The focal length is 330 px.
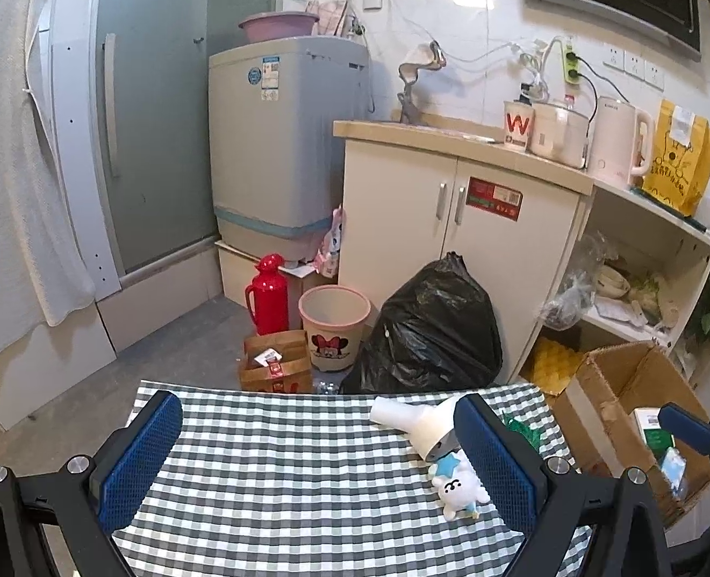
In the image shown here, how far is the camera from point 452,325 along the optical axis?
2.783ft

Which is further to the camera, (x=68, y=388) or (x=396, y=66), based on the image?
(x=396, y=66)

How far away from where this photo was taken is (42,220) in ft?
2.03

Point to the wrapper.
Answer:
(524, 427)

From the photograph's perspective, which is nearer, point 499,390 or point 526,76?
point 499,390

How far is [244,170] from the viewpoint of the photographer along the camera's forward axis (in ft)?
3.47

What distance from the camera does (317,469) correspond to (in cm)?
32.1

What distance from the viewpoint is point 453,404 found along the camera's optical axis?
0.32 meters

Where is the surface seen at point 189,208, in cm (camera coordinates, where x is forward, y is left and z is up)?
(118.6, 65.3, 32.7)

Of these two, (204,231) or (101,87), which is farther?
(204,231)

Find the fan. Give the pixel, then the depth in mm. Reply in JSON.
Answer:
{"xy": [416, 424], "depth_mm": 351}

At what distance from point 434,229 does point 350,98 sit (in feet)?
1.86

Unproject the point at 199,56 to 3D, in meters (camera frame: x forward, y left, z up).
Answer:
(0.934, 0.558, 0.903)

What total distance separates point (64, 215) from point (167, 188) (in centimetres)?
43.2

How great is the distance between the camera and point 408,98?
1.04 metres

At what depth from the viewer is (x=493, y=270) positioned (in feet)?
2.85

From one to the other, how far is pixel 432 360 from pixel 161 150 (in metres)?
1.14

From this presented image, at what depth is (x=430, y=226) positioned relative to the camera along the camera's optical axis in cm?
91.8

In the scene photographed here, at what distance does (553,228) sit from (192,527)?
913 millimetres
